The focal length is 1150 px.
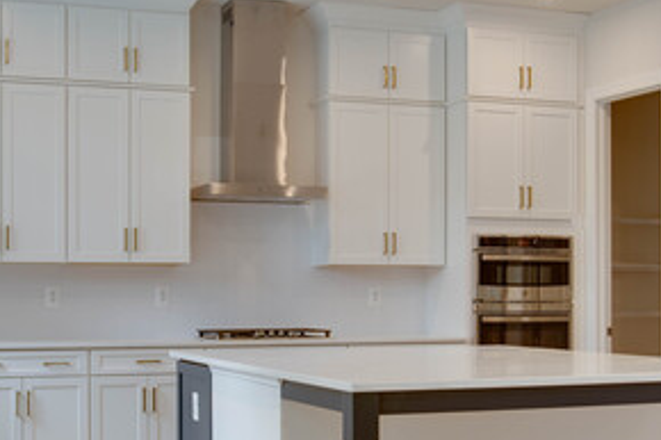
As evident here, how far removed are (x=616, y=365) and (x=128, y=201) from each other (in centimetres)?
331

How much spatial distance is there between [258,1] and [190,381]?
268 centimetres

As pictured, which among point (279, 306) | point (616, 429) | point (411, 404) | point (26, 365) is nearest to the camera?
point (411, 404)

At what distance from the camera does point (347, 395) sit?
3231 millimetres

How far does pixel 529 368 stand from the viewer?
3.75 m

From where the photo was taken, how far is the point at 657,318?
7114 mm

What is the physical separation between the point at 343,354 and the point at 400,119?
2691 mm

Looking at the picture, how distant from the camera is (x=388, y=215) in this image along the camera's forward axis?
6865mm

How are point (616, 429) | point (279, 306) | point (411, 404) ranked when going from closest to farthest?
1. point (411, 404)
2. point (616, 429)
3. point (279, 306)

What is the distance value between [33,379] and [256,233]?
5.50ft

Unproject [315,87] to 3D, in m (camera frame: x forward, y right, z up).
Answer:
(7.03, -0.09, 0.80)

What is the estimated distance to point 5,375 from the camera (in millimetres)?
5869

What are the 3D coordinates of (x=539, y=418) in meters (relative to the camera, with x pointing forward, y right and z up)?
(4.15, 0.76, -0.72)

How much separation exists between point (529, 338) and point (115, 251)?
2.46 metres

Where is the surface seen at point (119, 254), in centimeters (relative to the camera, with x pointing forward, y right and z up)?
(635, -115, -19)

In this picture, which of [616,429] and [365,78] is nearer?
[616,429]

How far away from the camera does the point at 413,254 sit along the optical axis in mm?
6911

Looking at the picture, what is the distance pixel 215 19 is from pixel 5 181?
5.20 feet

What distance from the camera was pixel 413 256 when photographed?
6.91 metres

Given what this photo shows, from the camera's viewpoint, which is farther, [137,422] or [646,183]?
[646,183]

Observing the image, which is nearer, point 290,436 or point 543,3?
point 290,436

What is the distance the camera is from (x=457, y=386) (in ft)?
10.9

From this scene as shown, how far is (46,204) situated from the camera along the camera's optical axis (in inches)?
246
